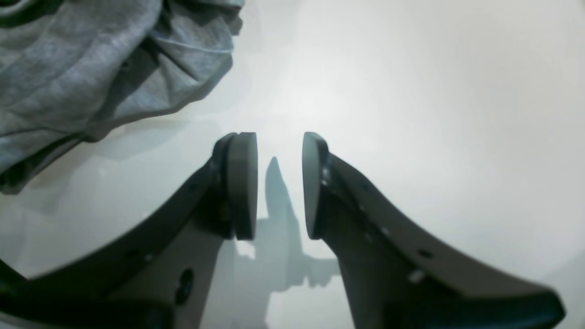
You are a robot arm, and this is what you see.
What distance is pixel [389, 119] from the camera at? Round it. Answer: Maybe 0.18 metres.
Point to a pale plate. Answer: I'd need a view that shows the pale plate, and this one doesn't.
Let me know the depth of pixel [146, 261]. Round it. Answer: About 0.05 metres.
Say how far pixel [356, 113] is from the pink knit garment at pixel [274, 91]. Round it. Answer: I don't see the pink knit garment anywhere in the frame.
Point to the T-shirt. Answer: [91, 68]
